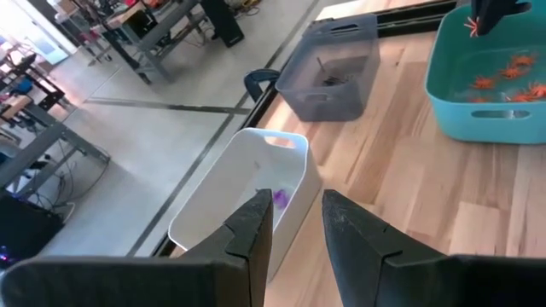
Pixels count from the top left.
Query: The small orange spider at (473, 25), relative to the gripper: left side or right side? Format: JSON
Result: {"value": "right"}
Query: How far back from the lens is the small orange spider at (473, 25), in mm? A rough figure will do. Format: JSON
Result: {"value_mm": 338}
